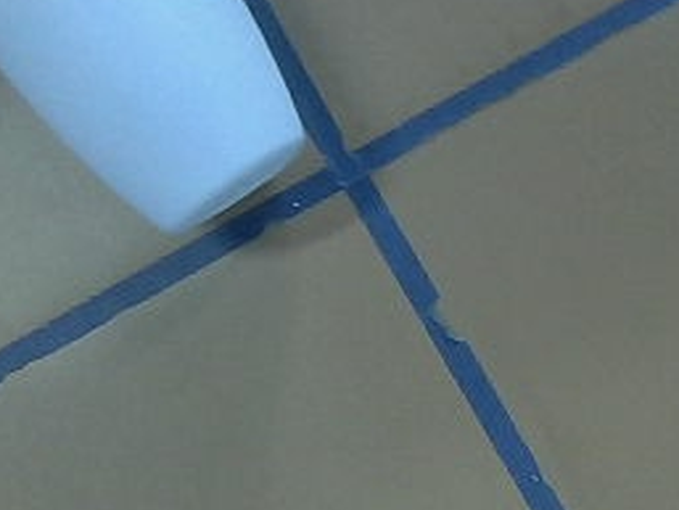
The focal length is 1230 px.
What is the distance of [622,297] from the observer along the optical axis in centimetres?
41.9

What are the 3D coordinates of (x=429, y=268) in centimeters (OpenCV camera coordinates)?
(3.1, 0.5, 42.7)

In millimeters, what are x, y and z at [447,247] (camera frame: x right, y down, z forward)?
(38, -3, 427)

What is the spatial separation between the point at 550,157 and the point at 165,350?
14.9 cm

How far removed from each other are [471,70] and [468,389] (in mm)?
111

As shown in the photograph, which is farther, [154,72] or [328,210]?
[328,210]

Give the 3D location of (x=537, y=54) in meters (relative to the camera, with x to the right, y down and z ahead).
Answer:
(0.069, -0.070, 0.425)

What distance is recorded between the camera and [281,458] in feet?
1.42

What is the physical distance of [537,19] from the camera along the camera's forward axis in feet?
1.40

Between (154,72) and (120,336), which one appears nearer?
(154,72)

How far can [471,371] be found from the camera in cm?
42.5

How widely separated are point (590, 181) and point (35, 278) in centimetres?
19.3

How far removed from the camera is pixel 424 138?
429 millimetres

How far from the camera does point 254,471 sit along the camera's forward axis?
1.418 feet

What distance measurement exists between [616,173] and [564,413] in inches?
3.39

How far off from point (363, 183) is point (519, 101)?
0.06 m

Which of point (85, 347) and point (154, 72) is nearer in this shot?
point (154, 72)

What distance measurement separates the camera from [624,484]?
1.371 feet

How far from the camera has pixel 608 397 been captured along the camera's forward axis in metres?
0.42

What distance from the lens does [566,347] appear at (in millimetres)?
421

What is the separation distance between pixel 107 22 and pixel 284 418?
14.3 centimetres
